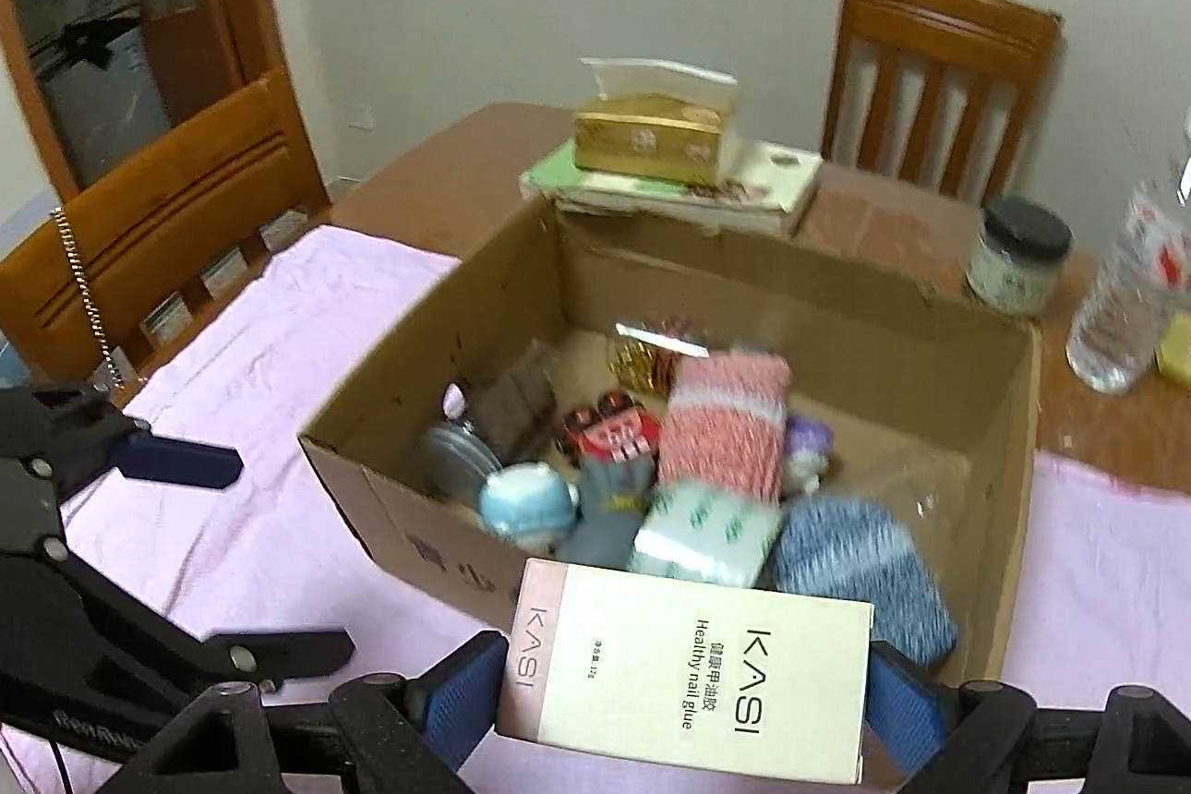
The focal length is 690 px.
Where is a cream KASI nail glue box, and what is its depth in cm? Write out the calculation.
Position in the image: (691, 678)
Edge pixels: (508, 650), (865, 698)
Span in the image = √((865 − 508)² + (698 − 650)²) = 360 px
True span ≈ 6.7 cm
Distance = focal length × true span / span in the image = 690 × 6.7 / 360 = 12.8 cm
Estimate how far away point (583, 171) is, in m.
0.553
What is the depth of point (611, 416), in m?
0.371
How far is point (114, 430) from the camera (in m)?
0.175
